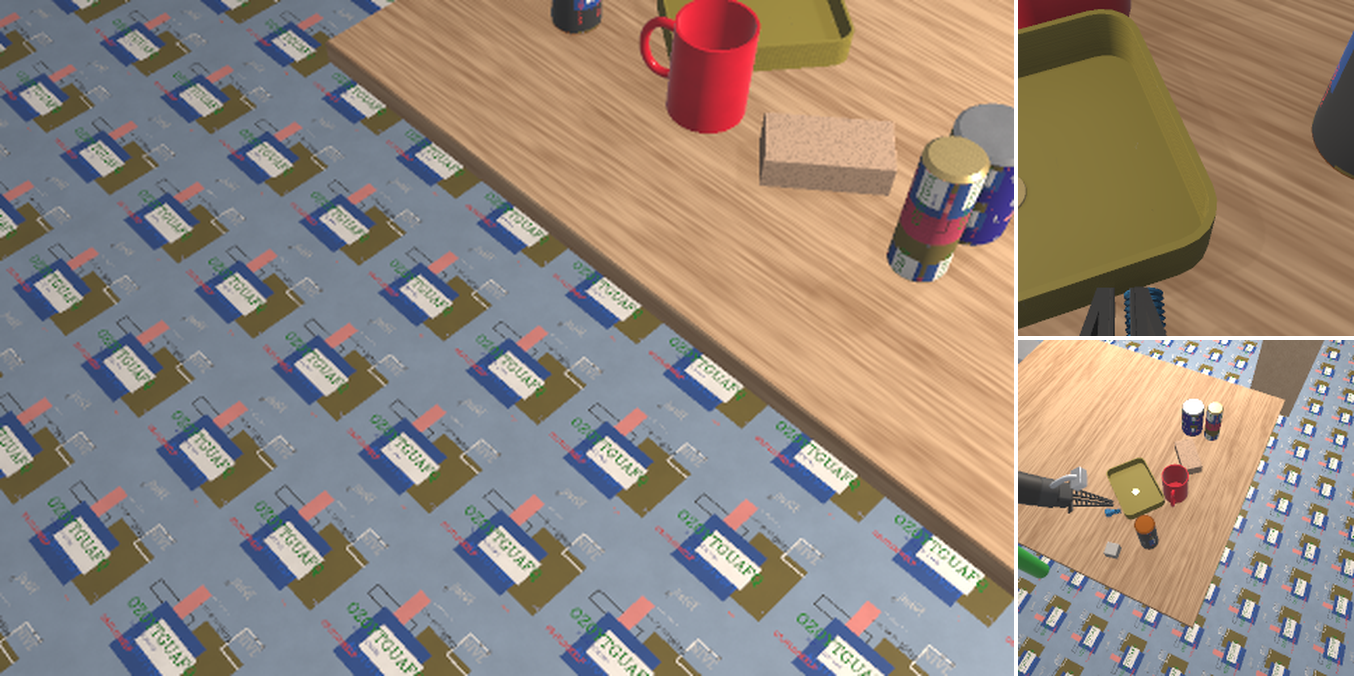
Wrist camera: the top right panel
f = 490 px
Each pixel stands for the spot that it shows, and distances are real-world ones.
The vector from the point at (1270, 170) to the point at (1205, 102) has a length of 4.9 cm.
Of the point at (1205, 102) and the point at (1166, 205), the one in front from the camera's view is the point at (1166, 205).
The point at (1135, 211) lies at roughly 22.0 cm from the camera.
The depth of the point at (1245, 123) is 25.1 cm.
The point at (1166, 205) and the point at (1245, 123) sit about 6.2 cm from each other.
The camera sees the point at (1270, 170) at a depth of 23.8 cm.
